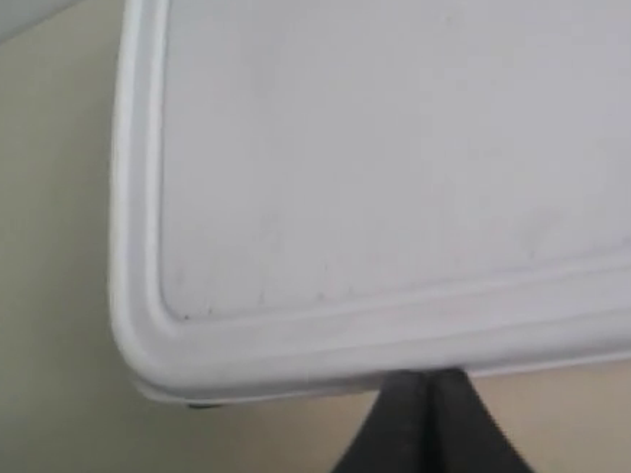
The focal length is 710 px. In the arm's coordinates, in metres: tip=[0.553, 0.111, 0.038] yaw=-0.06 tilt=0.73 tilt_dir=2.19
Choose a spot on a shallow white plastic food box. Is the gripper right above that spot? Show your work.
Shallow white plastic food box: pixel (465, 122)
Going straight down, the gripper lands at: (562, 407)
Error right in the image ≈ 0.001 m
Error up in the image ≈ 0.057 m
Image right, in the arm's axes = (cos(yaw), sin(yaw)) = (cos(-0.06), sin(-0.06)) = (0.998, -0.060)
Image up, in the arm's axes = (-sin(yaw), cos(yaw)) = (0.060, 0.998)
Move = error right · image right + error up · image up = 0.001 · (0.998, -0.060) + 0.057 · (0.060, 0.998) = (0.004, 0.057) m
Goal = tip + move = (0.553, 0.111) + (0.004, 0.057) = (0.557, 0.168) m
Length of the move = √(0.004² + 0.057²) = 0.057 m
Lined up (within 0.02 m)? 0.057 ≥ 0.02, so no
